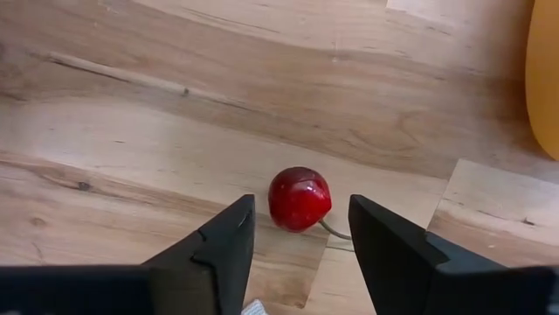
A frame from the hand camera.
Input: Measure the width of the red cherry from the image.
(A) 1.3 cm
(B) 2.3 cm
Output: (B)
